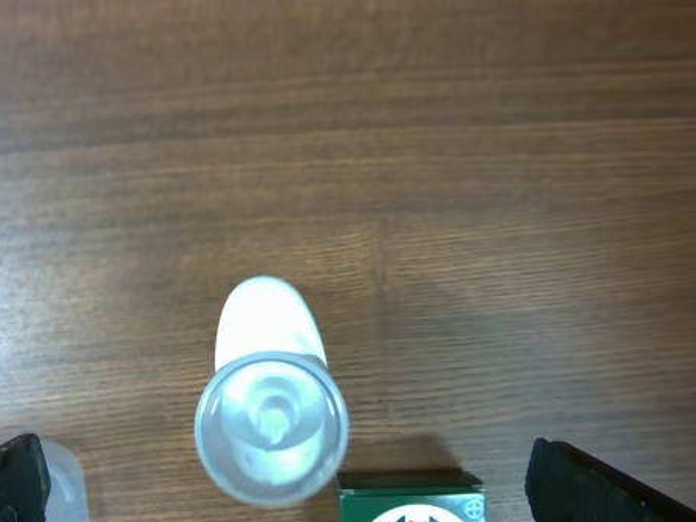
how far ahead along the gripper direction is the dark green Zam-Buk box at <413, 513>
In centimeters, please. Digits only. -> 7.7
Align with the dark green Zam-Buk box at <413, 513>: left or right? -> right
